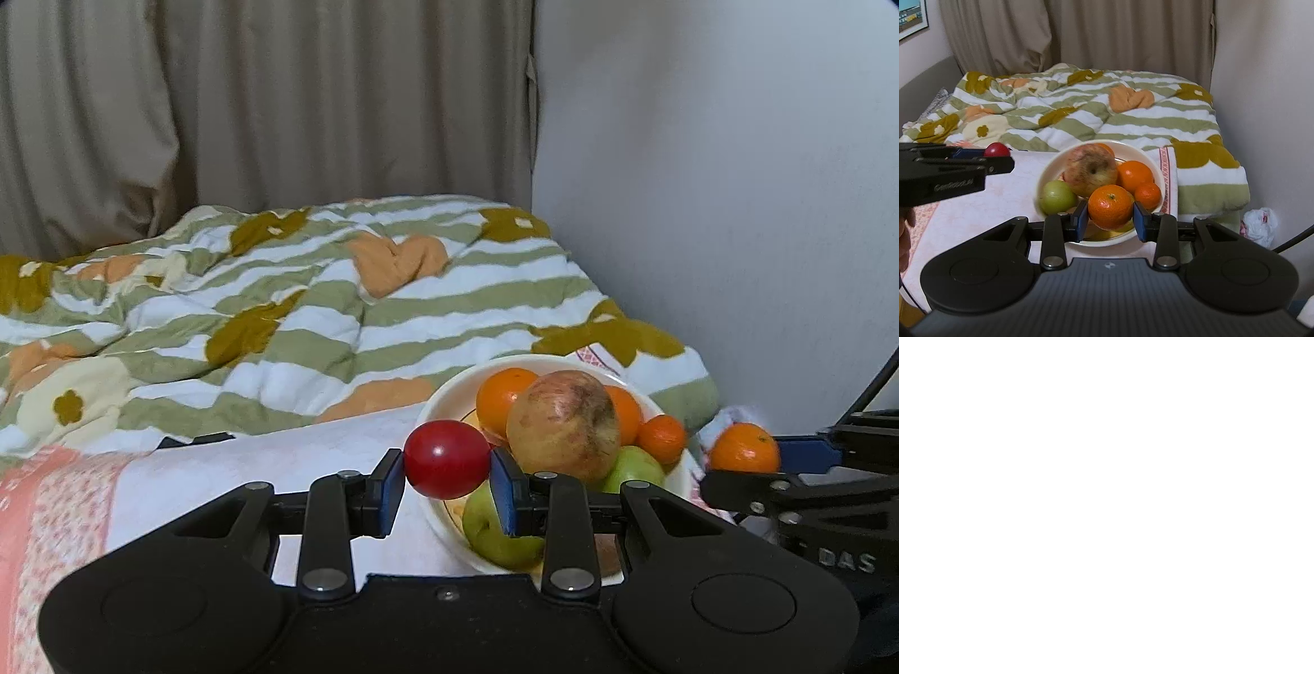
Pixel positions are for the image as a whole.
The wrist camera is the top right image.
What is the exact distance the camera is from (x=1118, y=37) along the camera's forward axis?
1.133 meters

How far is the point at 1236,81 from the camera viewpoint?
751 mm

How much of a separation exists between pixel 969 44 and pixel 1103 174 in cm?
180.1

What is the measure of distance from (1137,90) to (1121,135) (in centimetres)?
38.9

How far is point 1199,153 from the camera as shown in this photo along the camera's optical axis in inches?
19.04

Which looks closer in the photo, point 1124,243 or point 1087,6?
point 1124,243

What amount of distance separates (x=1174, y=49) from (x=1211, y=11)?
0.414m

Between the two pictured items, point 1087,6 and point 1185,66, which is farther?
point 1185,66

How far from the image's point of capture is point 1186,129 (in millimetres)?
705

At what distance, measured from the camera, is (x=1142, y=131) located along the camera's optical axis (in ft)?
2.385

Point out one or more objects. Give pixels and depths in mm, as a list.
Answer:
- bowl [1155, 165]: 305 mm
- orange [1110, 207]: 126 mm

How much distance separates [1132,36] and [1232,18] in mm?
683

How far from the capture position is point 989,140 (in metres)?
0.755

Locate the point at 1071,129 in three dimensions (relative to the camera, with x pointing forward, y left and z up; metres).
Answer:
(0.687, 0.135, 0.116)

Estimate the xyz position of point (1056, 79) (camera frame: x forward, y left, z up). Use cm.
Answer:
(108.9, 32.4, 50.6)

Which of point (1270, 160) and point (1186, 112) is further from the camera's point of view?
point (1186, 112)

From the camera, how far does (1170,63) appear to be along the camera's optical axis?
1.228 metres

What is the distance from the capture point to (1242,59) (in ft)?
2.132
